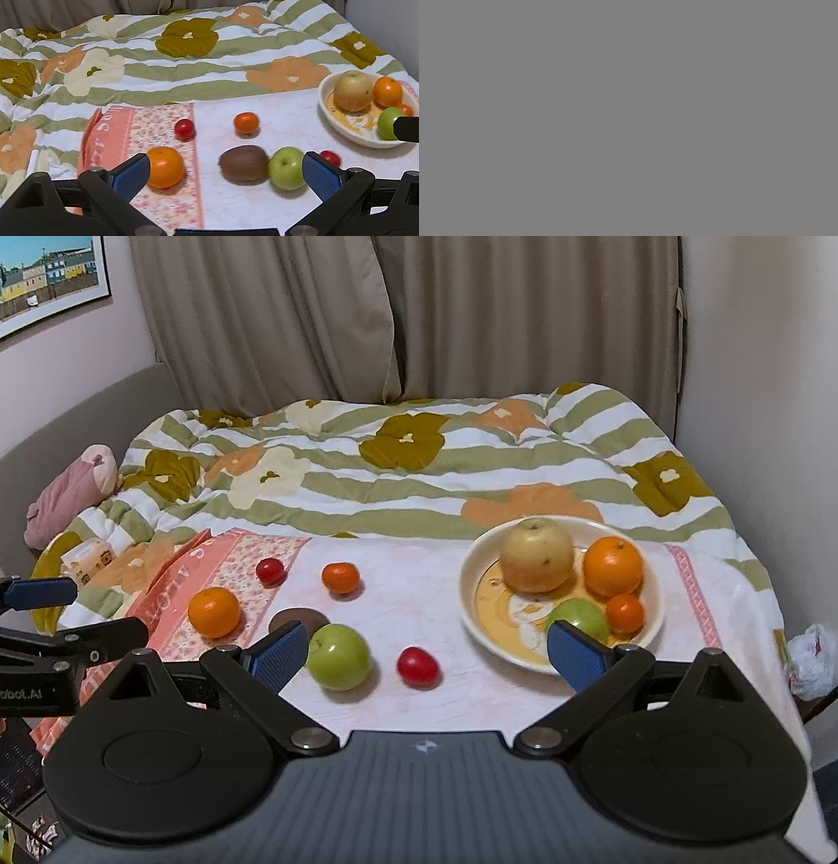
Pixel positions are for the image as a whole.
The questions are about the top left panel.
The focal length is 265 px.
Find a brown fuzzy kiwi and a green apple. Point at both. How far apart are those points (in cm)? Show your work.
Brown fuzzy kiwi: pixel (243, 164), depth ≈ 32.1 cm
Green apple: pixel (287, 168), depth ≈ 29.6 cm
Gap in the image plane ≈ 5.0 cm
Depth gap = 32.1 − 29.6 = 2.5 cm
Total distance = √(gap in the image plane² + depth gap²) = √(5.0² + 2.5²) = 5.6 cm
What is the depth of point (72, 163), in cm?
58.5
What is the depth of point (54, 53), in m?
1.047
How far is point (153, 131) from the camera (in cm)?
41.4
